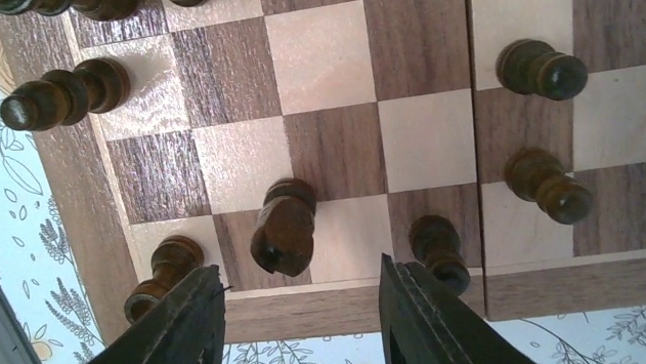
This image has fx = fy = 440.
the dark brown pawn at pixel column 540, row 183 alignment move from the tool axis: Right 65 mm, up 6 mm.
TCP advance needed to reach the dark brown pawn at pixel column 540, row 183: 36 mm.
